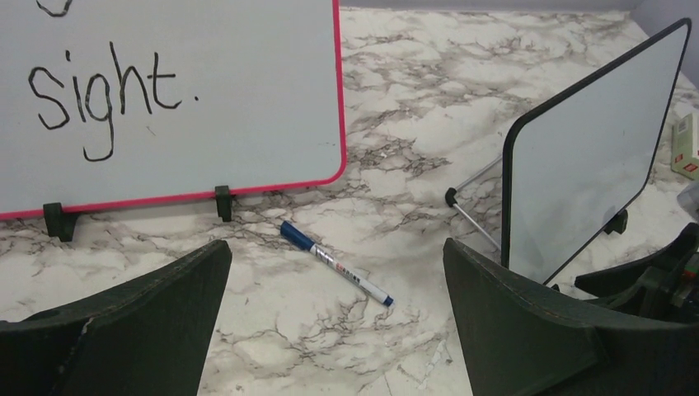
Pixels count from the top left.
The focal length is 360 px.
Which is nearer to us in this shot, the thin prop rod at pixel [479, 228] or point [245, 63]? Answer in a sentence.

For the thin prop rod at pixel [479, 228] versus point [245, 63], closer to the camera is point [245, 63].

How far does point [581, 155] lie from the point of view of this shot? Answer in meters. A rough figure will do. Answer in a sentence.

Along the camera's viewing axis, point [581, 155] is 0.32 m out.

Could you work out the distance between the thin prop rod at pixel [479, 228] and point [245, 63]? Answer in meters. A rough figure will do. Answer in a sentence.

Between the thin prop rod at pixel [479, 228] and point [245, 63], the distance is 0.31 m.

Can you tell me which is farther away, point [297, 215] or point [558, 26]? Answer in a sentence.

Comparing how far point [297, 215] and point [558, 26] are from the camera, the farther is point [558, 26].

